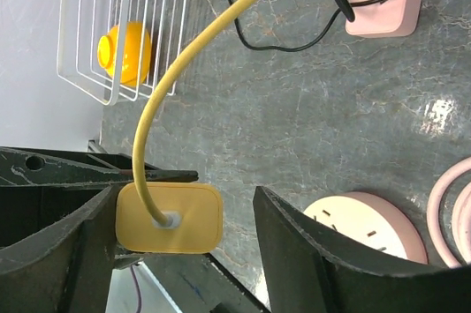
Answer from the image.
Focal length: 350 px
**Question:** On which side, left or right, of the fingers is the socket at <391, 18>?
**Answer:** right

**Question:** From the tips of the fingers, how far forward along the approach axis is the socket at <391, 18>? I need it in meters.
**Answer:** 0.147

